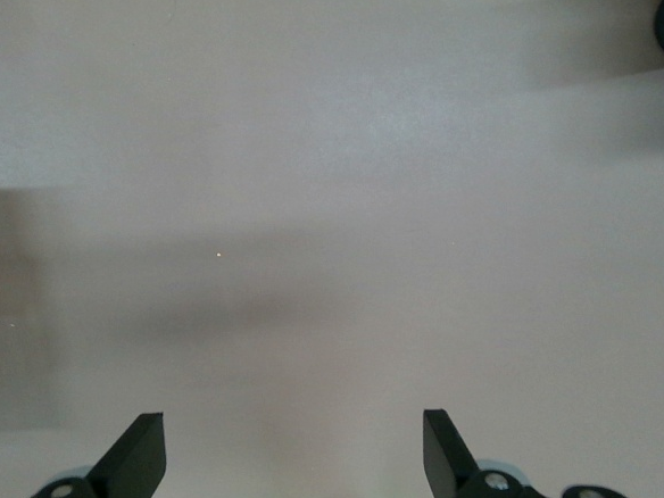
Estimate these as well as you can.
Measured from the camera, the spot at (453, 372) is 0.62m away.
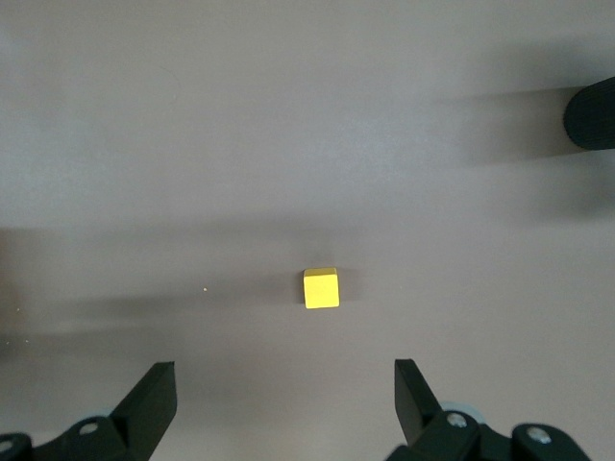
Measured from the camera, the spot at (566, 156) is 0.55m away.
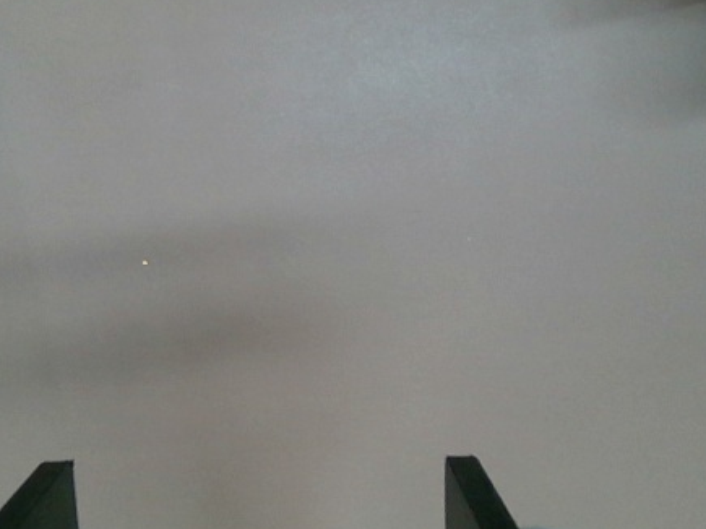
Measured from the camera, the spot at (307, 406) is 0.63m away.
